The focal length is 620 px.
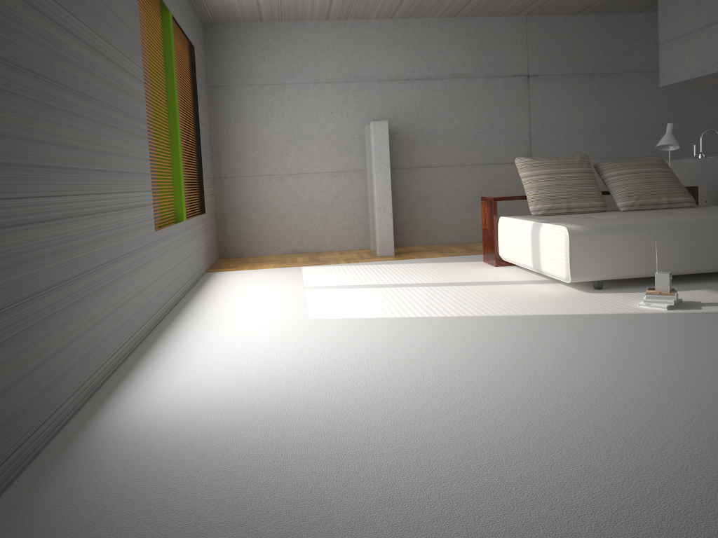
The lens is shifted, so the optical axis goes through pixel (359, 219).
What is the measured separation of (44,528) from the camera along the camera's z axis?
180cm

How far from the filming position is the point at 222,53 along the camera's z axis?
325 inches

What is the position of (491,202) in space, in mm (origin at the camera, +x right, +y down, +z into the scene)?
(1363, -172, 6393)

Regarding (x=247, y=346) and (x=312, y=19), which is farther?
(x=312, y=19)

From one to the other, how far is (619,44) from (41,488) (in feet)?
29.5

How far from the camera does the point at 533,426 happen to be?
2.35 m

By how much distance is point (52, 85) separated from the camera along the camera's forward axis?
2.67 metres

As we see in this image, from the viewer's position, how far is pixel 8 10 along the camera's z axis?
7.49ft

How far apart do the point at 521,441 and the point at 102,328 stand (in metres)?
2.13

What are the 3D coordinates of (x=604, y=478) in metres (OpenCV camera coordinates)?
(0.76, 0.81, 1.93)

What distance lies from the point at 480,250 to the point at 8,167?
628 cm

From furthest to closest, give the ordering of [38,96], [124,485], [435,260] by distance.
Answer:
1. [435,260]
2. [38,96]
3. [124,485]

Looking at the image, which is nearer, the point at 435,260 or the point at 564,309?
the point at 564,309

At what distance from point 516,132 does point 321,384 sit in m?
6.62

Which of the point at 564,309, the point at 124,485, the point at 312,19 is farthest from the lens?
the point at 312,19

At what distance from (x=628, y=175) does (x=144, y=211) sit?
466cm

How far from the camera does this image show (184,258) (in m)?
5.67

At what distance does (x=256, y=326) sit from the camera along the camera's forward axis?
4235 mm

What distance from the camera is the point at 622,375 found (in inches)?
113

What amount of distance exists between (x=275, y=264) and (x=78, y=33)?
4655mm

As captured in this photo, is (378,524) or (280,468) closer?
(378,524)

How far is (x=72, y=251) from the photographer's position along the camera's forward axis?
2.80 metres

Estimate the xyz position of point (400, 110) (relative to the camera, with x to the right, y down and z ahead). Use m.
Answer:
(0.58, -1.51, 8.58)
